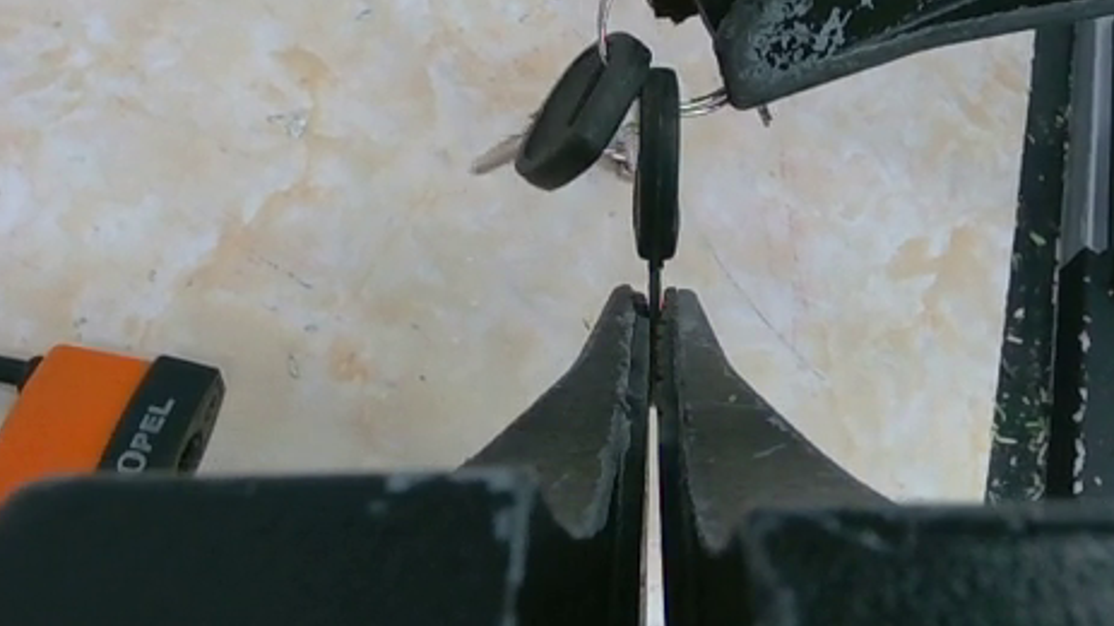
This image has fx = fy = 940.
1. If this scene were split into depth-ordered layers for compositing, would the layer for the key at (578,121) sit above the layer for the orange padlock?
yes
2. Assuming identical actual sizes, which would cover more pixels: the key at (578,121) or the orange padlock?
the key
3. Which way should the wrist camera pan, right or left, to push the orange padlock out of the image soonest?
right
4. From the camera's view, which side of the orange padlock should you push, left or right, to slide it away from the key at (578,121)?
right
